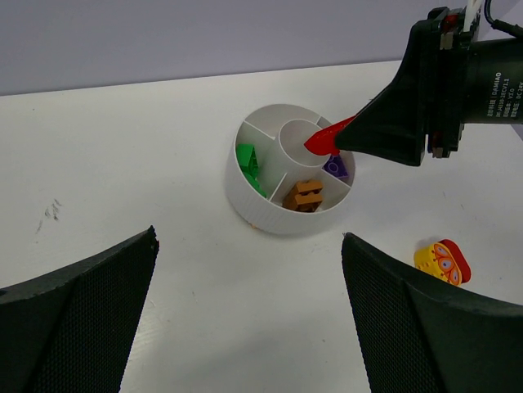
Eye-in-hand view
Q: Holding the gripper still, which way must the orange-brown lego @ [304, 195] be shifted, right or left as the camera sees it, to end up at the gripper?
(A) right (B) left
A: (B)
Q: Is the gripper's left side, from the camera's view, the side facing the orange-brown lego @ [304, 195]?
(A) no (B) yes
A: (A)
